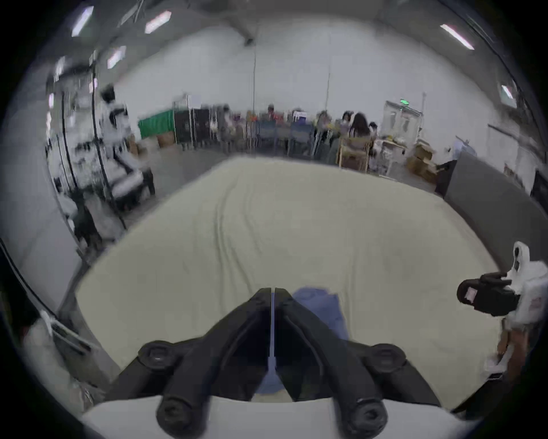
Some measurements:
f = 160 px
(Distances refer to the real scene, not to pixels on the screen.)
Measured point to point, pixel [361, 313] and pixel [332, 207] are 52 cm apart.
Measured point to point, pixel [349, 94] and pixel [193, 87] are 617 cm apart.
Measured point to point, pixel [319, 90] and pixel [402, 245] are 588 cm apart.
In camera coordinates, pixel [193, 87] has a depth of 477 cm.
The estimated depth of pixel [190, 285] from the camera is 38 cm.
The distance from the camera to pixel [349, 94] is 400 cm.
